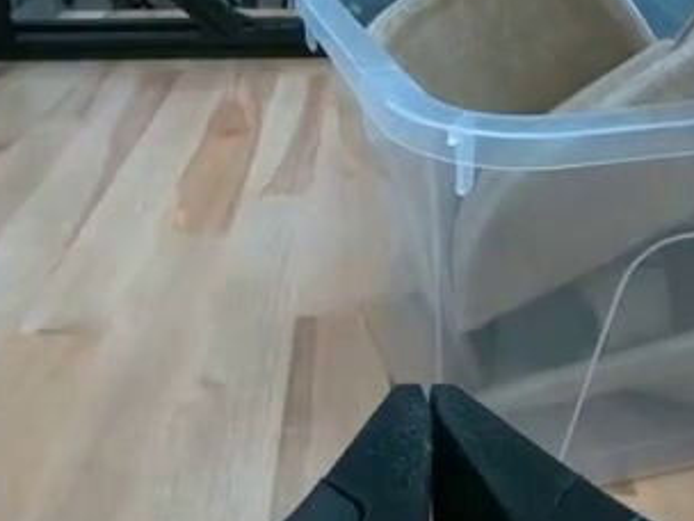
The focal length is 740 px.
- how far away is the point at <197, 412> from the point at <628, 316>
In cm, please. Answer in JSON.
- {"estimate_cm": 17.3}
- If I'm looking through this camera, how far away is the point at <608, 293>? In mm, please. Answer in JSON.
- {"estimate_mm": 212}
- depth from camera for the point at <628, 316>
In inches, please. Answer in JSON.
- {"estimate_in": 8.6}
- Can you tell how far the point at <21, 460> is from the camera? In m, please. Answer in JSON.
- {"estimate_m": 0.283}
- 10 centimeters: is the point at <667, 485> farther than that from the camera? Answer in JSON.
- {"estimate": true}
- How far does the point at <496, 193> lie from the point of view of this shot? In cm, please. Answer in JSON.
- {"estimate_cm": 17.9}
